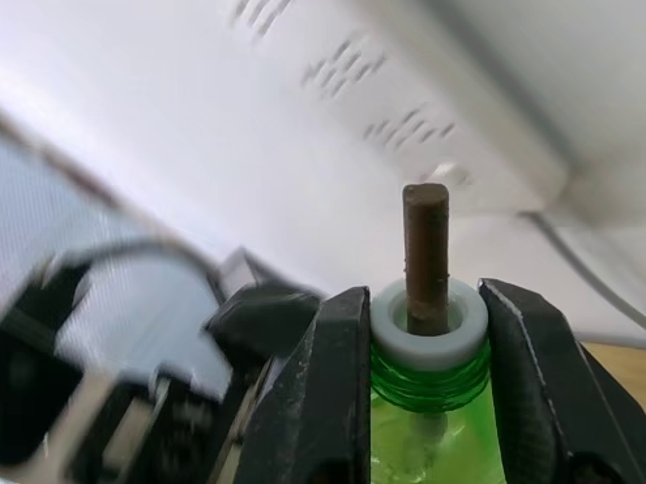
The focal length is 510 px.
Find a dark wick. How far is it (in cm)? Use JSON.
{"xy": [423, 242], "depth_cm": 8.2}
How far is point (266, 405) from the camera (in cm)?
6.7
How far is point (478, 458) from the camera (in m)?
0.098
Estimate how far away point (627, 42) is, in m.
0.163
